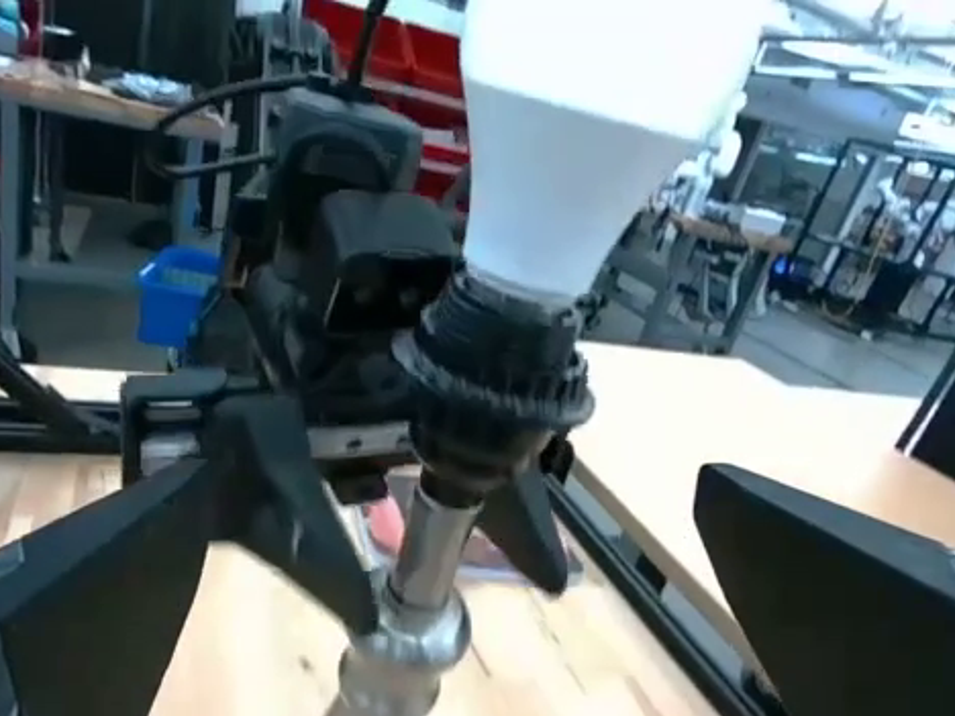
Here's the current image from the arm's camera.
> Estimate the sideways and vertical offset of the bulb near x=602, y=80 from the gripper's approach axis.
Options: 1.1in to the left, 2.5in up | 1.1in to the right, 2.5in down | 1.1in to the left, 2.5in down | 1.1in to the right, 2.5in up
1.1in to the right, 2.5in up
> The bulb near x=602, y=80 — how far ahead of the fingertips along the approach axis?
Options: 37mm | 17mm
37mm
